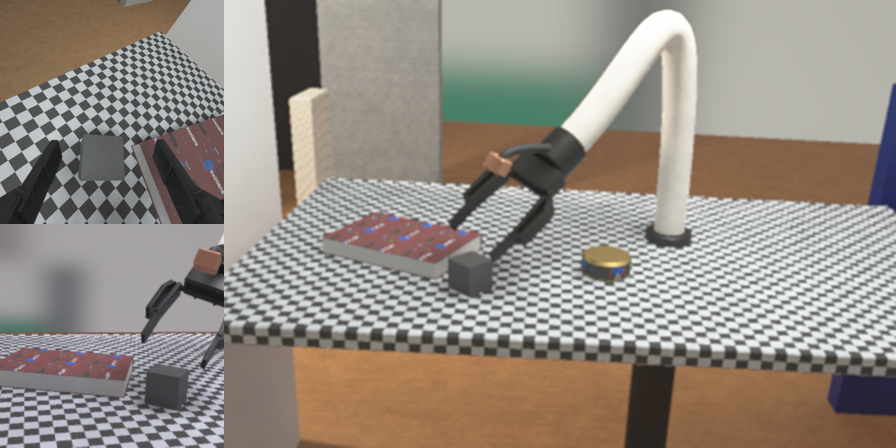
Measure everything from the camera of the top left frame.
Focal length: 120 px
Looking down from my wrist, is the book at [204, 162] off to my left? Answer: no
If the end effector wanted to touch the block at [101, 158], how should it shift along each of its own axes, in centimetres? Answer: left: 0.6 centimetres, then down: 2.9 centimetres, then forward: 1.3 centimetres
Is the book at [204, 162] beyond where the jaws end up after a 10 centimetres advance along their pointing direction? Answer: no
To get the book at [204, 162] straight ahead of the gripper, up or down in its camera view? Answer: down
